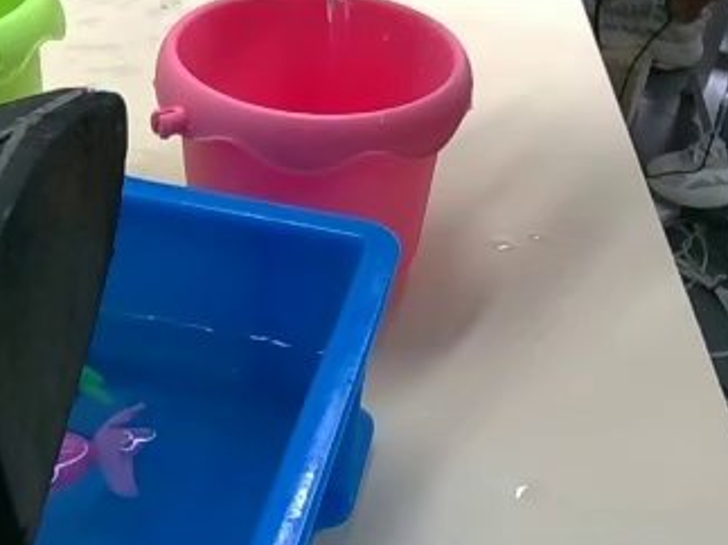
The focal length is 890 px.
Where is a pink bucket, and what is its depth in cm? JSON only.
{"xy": [269, 77], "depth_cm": 36.5}
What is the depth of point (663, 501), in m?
0.282
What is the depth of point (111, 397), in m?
0.280
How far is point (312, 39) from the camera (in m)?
0.365
